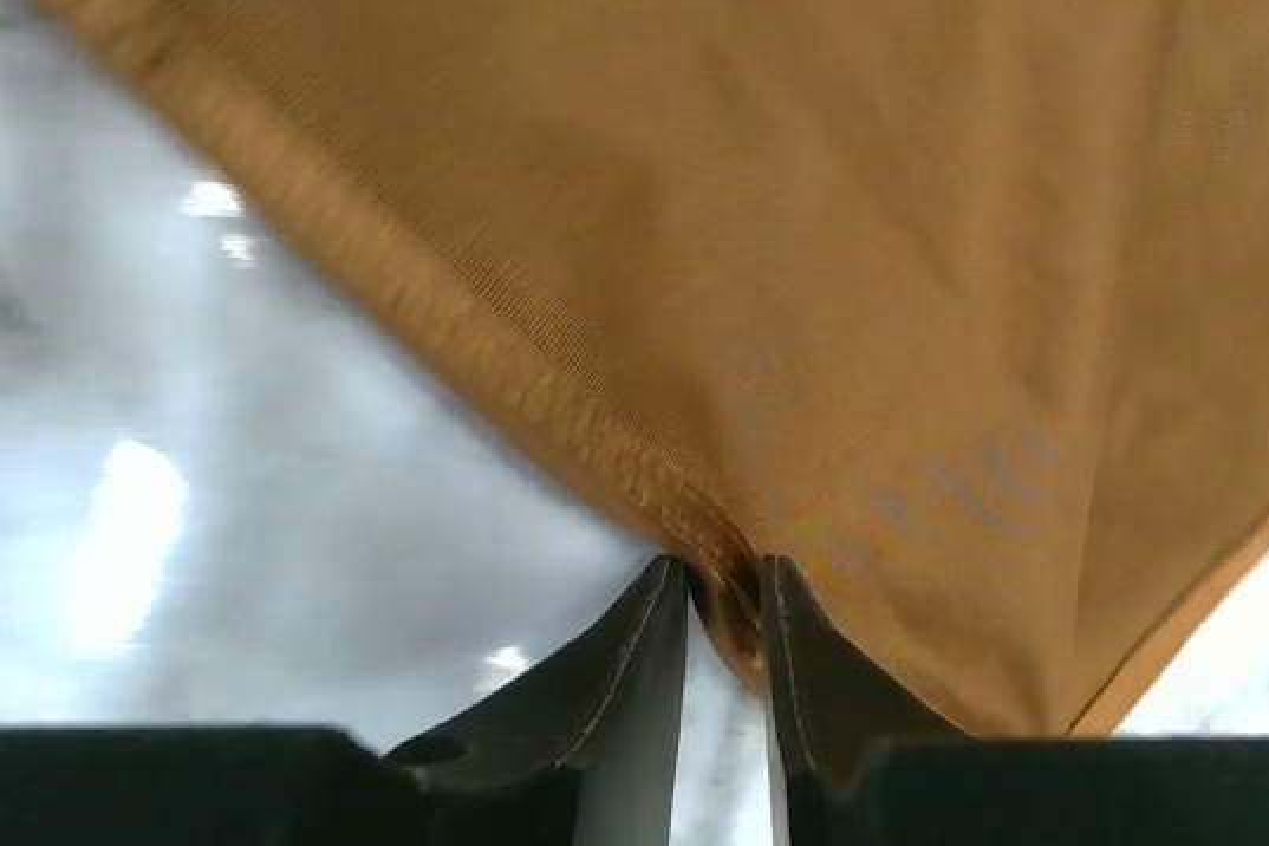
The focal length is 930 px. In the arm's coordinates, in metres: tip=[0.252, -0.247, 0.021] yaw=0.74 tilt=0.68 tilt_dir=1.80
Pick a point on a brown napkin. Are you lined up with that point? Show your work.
Brown napkin: pixel (970, 246)
Going straight down, the gripper lands at: (717, 570)
Offset right in the picture ≈ 0.045 m
Offset up in the picture ≈ 0.051 m
Picture right, in the arm's axes = (cos(yaw), sin(yaw)) = (cos(0.74), sin(0.74)) = (0.738, 0.674)
Picture up, in the arm's axes = (-sin(yaw), cos(yaw)) = (-0.674, 0.738)
Move = offset right × picture right + offset up × picture up = 0.045 × (0.738, 0.674) + 0.051 × (-0.674, 0.738) = (-0.001, 0.068) m
New position = tip + move = (0.252, -0.247) + (-0.001, 0.068) = (0.251, -0.179) m
Length of the move = √((-0.001)² + 0.068²) = 0.068 m
Lined up (within 0.02 m)? 0.068 ≥ 0.02, so no
